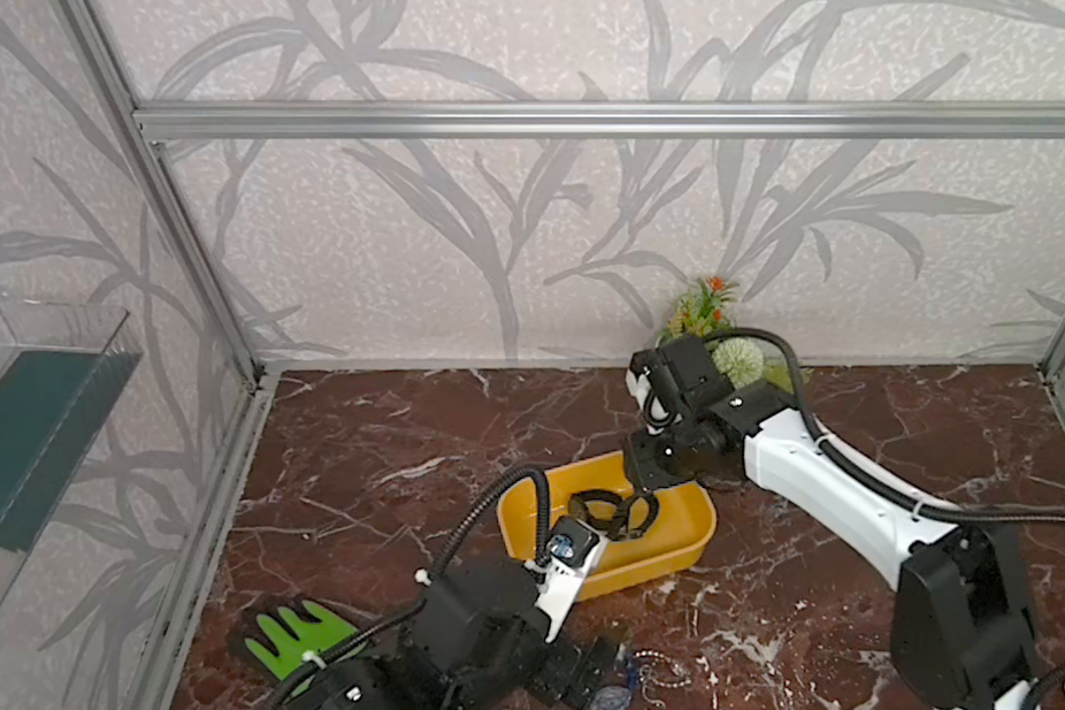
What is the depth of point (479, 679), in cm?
58.7
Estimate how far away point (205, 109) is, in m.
0.953
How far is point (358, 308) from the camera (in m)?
1.197
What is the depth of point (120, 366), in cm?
76.2
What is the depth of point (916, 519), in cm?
60.5
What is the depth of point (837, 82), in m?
0.953
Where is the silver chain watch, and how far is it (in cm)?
(665, 672), 92.6 cm
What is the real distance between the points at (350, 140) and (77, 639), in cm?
63.0
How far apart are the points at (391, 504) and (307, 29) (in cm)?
55.3
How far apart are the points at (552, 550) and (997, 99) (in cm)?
76.2
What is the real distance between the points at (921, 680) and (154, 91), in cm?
98.7
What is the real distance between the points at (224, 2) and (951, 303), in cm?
97.5
